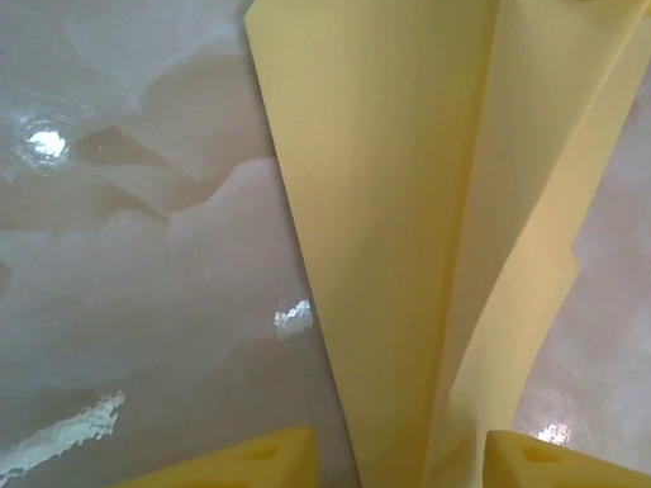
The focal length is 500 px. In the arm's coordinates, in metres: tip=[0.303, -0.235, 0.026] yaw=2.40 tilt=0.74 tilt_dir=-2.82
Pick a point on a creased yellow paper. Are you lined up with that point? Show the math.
Creased yellow paper: at (432, 90)
Where the gripper would land, going straight down: (383, 446)
Gap right in the picture ≈ 0.008 m
Gap up in the picture ≈ 0.076 m
Picture right, in the arm's axes = (cos(yaw), sin(yaw)) = (cos(2.40), sin(2.40)) = (-0.737, 0.675)
Picture up, in the arm's axes = (-sin(yaw), cos(yaw)) = (-0.675, -0.737)
Move = gap right · picture right + gap up · picture up = 0.008 · (-0.737, 0.675) + 0.076 · (-0.675, -0.737) = (-0.057, -0.051) m
Goal = tip + move = (0.303, -0.235) + (-0.057, -0.051) = (0.246, -0.286) m
Distance to move = √((-0.057)² + (-0.051)²) = 0.076 m
Lined up (within 0.02 m)? 0.076 ≥ 0.02, so no
